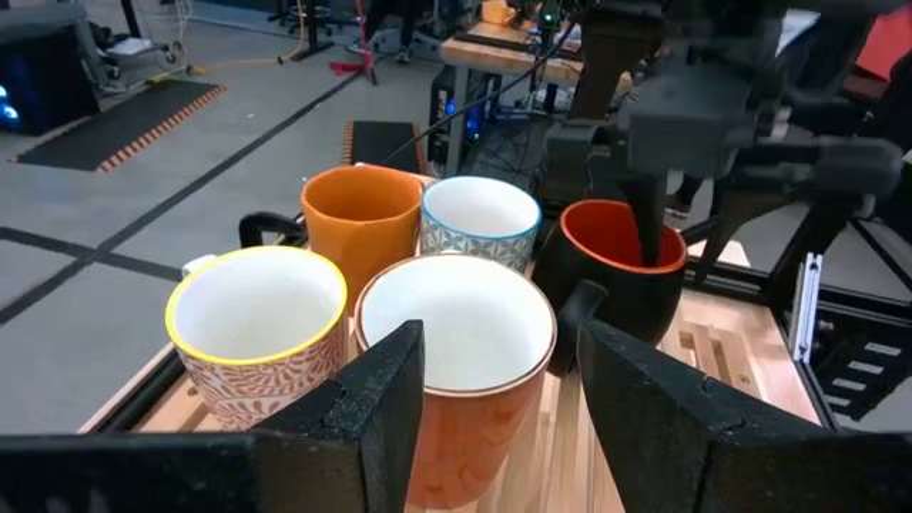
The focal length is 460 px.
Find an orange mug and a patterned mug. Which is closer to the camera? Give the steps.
Orange mug: at (359, 198), depth ≈ 38.0 cm
Patterned mug: at (254, 312), depth ≈ 23.1 cm
Compare the depths: 23.1 < 38.0
Closer to the camera: patterned mug
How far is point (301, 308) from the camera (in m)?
0.236
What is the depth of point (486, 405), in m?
0.192
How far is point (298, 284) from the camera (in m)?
0.248
